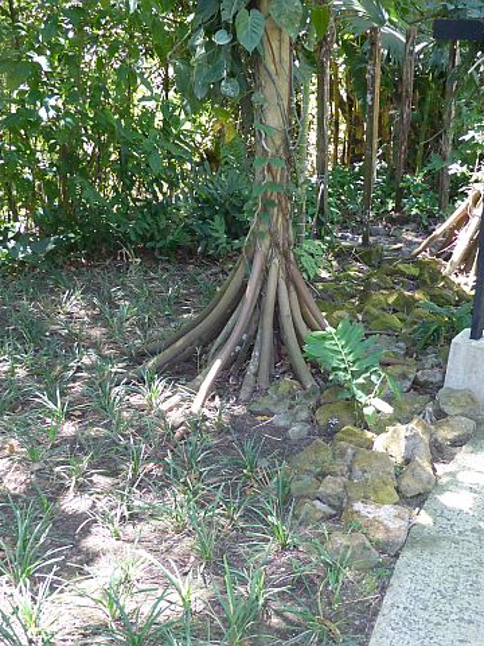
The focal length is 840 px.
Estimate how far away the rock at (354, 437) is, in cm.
393.6
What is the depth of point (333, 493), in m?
3.375
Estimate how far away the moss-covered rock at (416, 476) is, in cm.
353.2
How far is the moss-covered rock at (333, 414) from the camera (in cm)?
434.5
